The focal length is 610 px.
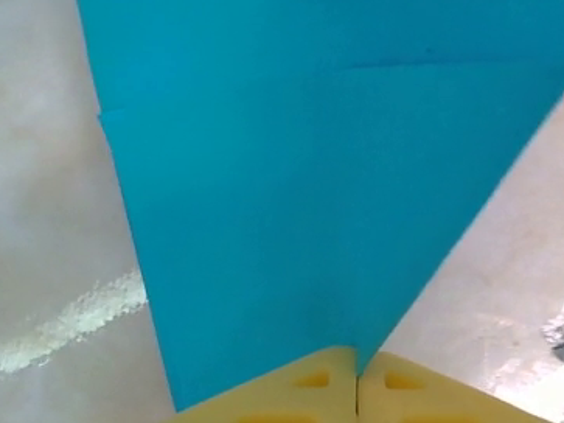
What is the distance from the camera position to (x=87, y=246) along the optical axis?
125 millimetres

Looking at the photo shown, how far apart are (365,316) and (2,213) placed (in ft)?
0.24

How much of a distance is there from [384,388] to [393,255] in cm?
4.6

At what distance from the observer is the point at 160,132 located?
0.12 m

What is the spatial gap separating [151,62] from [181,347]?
56 mm

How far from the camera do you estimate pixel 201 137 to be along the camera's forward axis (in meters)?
0.12

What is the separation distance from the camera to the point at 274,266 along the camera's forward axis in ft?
0.41

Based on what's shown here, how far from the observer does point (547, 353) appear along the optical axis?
12.1 centimetres

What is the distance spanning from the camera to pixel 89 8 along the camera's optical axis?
0.12 m

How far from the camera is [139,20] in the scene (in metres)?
0.12

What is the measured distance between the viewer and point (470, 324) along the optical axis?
121mm

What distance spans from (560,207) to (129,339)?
0.294 ft

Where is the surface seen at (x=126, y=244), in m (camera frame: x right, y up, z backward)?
(-0.030, -0.006, -0.125)

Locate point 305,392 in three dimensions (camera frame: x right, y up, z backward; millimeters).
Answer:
(3, -22, -78)

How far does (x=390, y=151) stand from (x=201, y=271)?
4.4 centimetres

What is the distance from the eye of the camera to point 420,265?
0.12m

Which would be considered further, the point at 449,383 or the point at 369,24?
the point at 369,24

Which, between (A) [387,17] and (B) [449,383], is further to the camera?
(A) [387,17]

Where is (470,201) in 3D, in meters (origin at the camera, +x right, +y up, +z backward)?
(0.038, 0.002, -0.121)

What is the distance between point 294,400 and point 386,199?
0.06 metres
